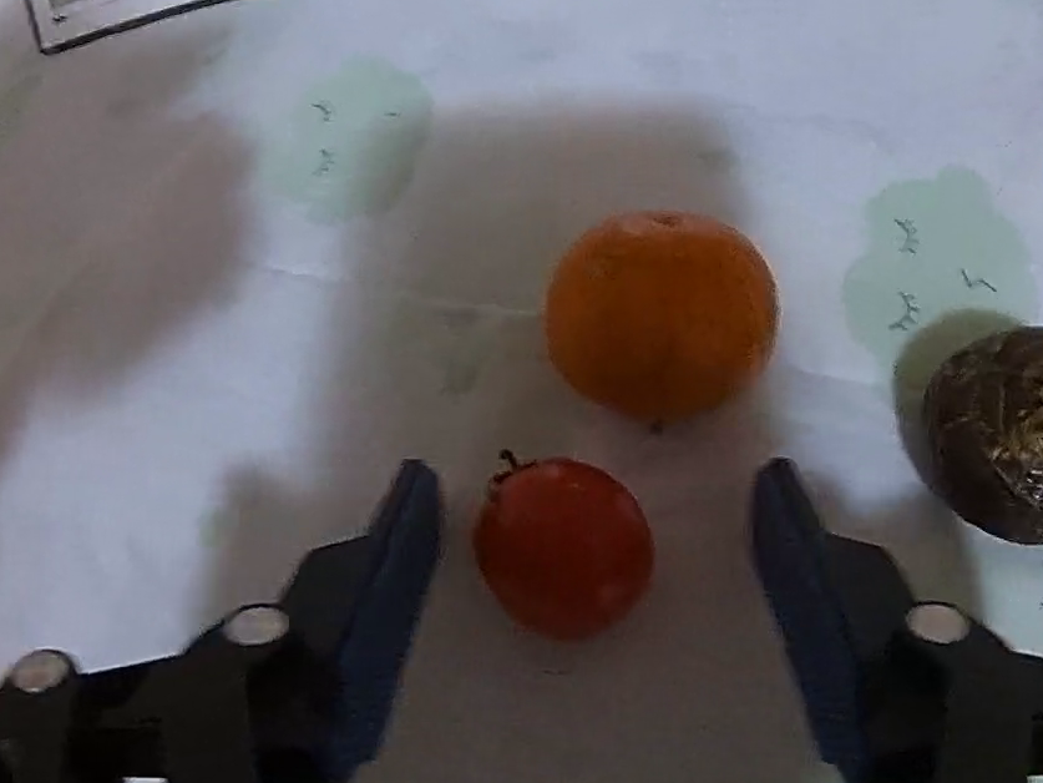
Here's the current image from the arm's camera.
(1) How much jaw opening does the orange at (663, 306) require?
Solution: I'd put it at 3.8 centimetres.
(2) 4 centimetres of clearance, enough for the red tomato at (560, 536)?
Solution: yes
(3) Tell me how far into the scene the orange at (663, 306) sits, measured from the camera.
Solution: Estimated at 11.8 centimetres.
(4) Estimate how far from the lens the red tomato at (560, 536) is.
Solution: I'd estimate 10.4 centimetres.
